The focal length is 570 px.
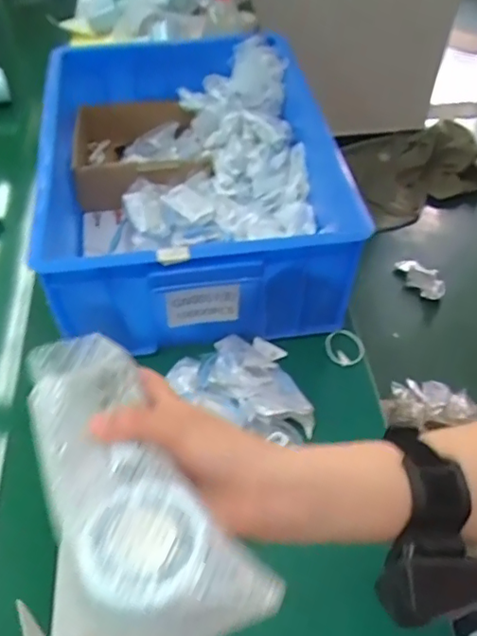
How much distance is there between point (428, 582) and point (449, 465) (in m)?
0.06

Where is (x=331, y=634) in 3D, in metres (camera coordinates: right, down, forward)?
(0.094, 0.319, 0.584)

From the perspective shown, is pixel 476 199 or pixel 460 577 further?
pixel 476 199

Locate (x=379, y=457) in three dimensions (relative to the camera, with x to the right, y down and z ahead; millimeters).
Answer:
(80, 79, 328)

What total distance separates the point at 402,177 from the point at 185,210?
5.022 ft

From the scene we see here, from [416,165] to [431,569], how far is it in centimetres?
191.3

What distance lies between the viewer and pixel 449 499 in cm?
32.1

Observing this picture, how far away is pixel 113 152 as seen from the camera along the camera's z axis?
887 millimetres

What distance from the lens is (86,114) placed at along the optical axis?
2.875ft

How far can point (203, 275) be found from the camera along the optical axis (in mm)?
575

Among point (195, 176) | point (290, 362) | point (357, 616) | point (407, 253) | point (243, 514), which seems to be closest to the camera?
point (243, 514)

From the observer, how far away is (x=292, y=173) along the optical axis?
2.529 ft

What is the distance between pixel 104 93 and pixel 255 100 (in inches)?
9.24

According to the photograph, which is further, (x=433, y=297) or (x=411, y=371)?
(x=411, y=371)

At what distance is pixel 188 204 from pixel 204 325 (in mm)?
178

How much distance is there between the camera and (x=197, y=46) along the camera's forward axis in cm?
82.0

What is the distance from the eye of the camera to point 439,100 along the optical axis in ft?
8.24

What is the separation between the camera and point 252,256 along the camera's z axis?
557 millimetres

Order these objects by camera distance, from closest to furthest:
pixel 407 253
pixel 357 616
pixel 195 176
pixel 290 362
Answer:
pixel 357 616
pixel 290 362
pixel 195 176
pixel 407 253

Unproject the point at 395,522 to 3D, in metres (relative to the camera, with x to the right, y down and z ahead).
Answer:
(0.085, 0.112, 0.317)

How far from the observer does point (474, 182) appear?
79.43 inches

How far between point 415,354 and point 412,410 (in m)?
0.56

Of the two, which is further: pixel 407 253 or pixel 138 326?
pixel 407 253
